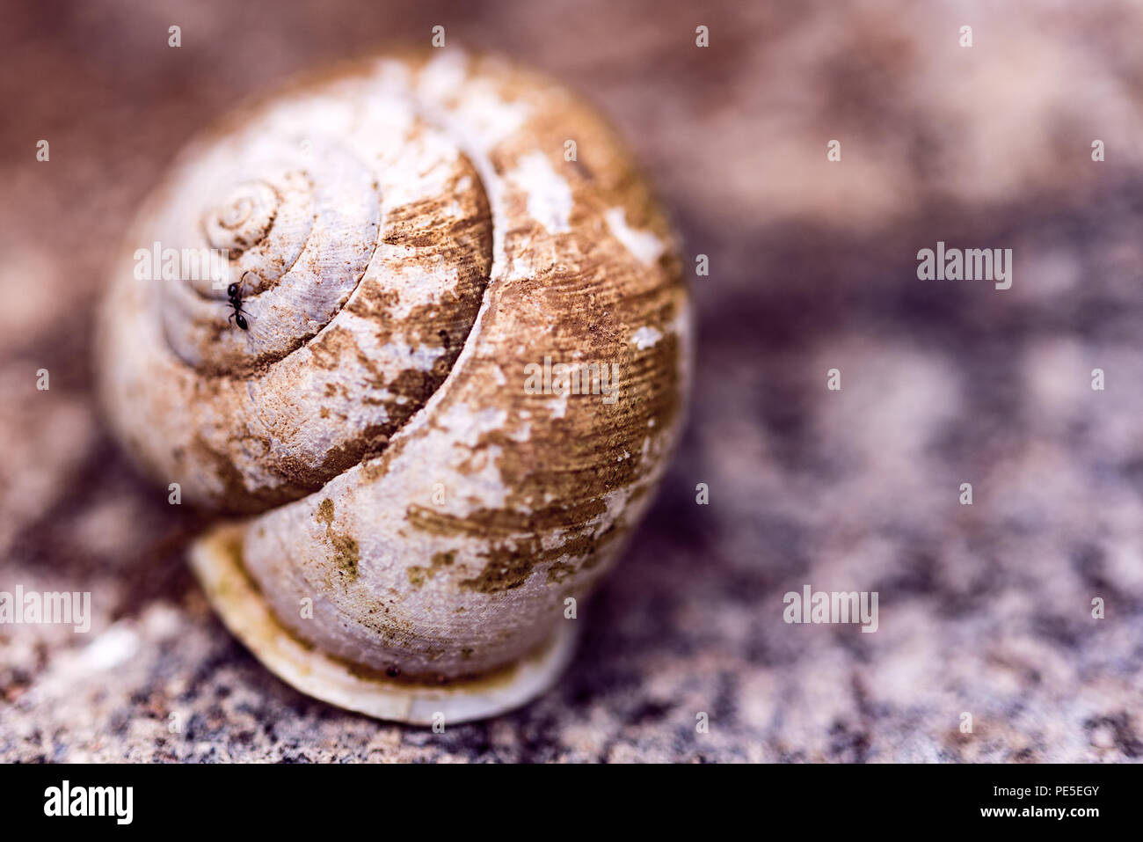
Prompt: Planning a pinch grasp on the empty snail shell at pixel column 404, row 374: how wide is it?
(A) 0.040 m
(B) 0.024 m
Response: B

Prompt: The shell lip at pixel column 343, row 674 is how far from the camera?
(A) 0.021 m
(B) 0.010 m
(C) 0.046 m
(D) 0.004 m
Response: C

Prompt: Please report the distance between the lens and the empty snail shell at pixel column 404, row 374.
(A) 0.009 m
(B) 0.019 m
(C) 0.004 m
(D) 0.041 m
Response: D

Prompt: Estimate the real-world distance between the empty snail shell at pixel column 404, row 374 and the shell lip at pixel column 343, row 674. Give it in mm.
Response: 14 mm

